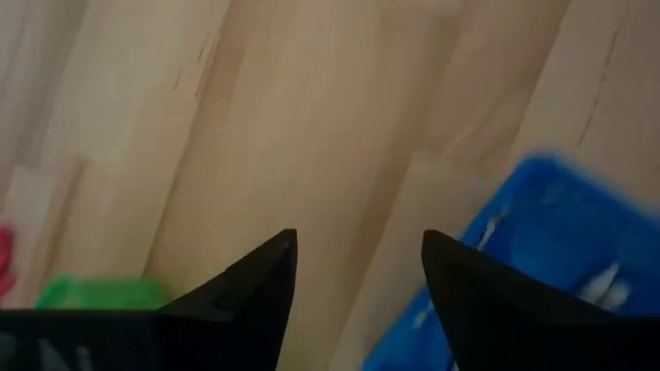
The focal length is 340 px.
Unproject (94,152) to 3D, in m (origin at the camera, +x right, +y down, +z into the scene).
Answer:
(-0.168, -0.026, 0.234)

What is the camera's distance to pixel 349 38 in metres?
0.194

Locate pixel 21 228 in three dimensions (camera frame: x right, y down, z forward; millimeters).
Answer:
(-234, 30, 249)

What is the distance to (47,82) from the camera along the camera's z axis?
9.56 inches

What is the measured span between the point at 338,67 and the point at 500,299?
16.2 cm

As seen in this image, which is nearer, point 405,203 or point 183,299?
point 183,299

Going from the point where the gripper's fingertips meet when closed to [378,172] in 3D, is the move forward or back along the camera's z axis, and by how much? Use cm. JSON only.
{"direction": "forward", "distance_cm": 8.1}

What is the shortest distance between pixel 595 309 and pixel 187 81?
0.760 feet

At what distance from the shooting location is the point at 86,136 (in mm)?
235

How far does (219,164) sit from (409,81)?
0.415 feet

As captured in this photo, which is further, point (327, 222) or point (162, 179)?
point (162, 179)

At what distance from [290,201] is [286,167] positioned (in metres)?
0.021

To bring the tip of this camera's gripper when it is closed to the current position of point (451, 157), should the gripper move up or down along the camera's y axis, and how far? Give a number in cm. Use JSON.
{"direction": "up", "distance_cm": 3.6}

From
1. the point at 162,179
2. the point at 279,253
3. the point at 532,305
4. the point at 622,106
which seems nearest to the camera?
the point at 532,305

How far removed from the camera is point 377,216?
7.51 inches

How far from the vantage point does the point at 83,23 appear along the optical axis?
23.6 centimetres

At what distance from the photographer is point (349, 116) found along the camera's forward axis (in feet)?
0.637

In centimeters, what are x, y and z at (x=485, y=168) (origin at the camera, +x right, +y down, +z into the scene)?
(8.2, -1.1, 17.8)

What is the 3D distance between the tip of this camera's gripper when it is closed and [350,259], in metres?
0.088

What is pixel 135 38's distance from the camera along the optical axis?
22.6 centimetres

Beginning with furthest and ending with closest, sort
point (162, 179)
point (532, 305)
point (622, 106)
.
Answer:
point (162, 179) > point (622, 106) > point (532, 305)

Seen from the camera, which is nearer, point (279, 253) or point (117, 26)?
point (279, 253)

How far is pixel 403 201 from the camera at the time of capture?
0.188 metres

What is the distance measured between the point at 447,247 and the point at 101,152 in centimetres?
24.4

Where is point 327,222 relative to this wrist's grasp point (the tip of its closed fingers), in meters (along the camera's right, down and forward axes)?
(-0.013, 0.001, 0.088)

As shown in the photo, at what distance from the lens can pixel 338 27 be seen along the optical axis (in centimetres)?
19.5

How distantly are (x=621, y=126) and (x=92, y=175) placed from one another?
0.323 metres
